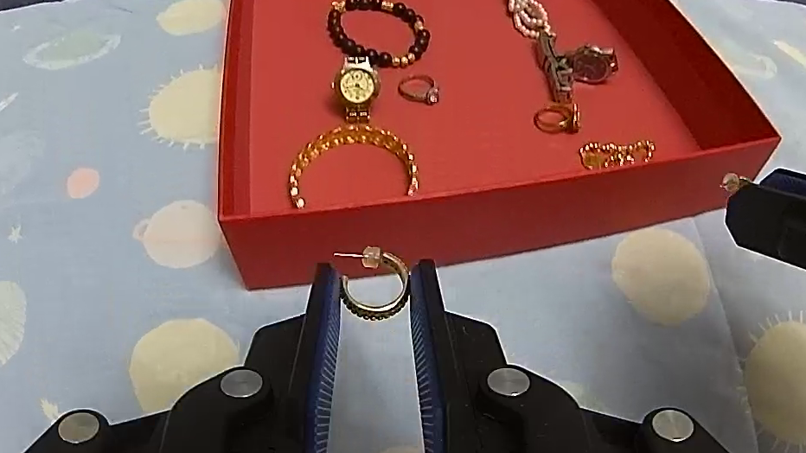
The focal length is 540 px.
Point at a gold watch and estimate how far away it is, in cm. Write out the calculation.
Position in the image: (355, 85)
Edge pixels: (356, 58), (356, 121)
Size in pixels = 121 - 58 = 63 px
Real size ≈ 3.1 cm
Depth = focal length × real size / size in pixels = 540 × 3.1 / 63 = 26.6 cm
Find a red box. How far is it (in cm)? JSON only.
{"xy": [503, 186], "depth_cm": 17.7}
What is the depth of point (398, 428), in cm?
16.8
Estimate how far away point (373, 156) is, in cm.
25.1
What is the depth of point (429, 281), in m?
0.11
